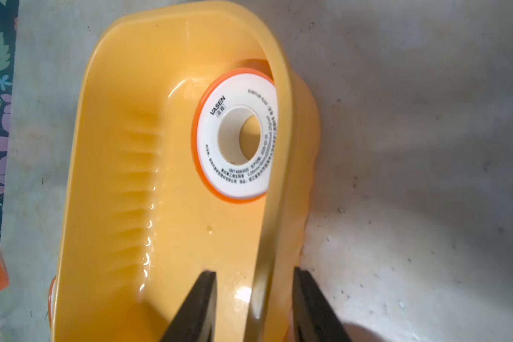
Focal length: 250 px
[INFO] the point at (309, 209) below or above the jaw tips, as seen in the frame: Above.
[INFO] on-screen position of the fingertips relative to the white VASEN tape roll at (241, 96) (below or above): Below.
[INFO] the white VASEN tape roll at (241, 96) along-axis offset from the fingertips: 0.069 m.
